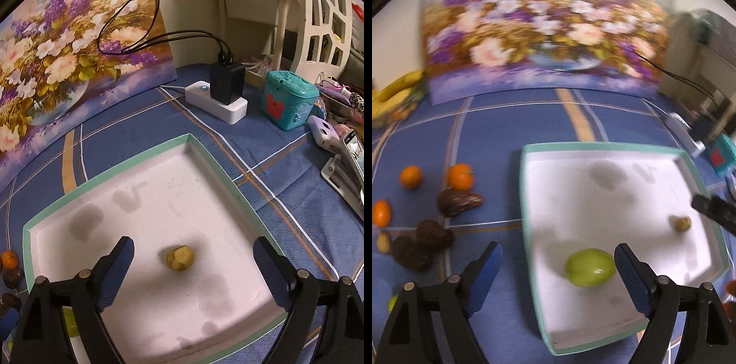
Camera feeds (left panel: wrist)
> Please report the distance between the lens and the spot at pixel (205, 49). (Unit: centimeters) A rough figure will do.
about 40 centimeters
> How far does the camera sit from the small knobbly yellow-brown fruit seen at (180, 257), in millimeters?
about 142 millimeters
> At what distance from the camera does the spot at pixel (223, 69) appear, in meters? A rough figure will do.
about 0.20 meters
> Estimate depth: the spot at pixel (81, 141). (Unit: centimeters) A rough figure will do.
about 28 centimeters
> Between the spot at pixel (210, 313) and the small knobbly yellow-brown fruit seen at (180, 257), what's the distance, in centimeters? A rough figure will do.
about 7 centimeters
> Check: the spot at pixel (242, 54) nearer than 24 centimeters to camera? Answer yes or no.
no
